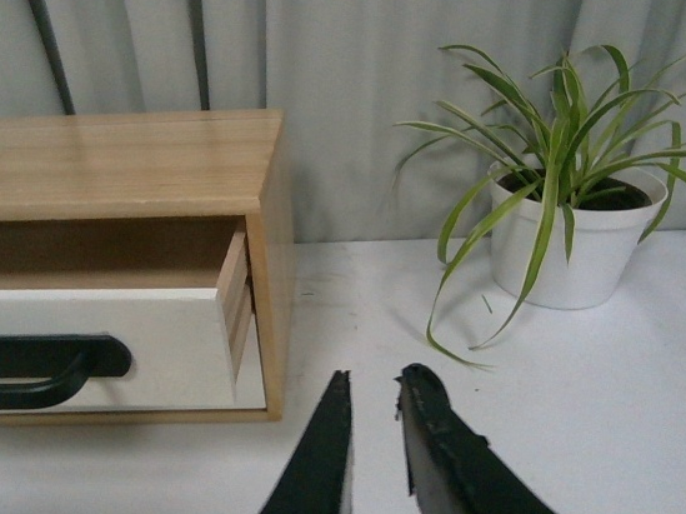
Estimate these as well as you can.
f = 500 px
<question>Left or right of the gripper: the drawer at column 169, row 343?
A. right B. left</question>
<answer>B</answer>
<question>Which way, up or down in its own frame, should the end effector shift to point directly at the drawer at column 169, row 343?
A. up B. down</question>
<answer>B</answer>
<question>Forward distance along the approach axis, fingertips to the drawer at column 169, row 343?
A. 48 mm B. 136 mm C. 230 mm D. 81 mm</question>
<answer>B</answer>
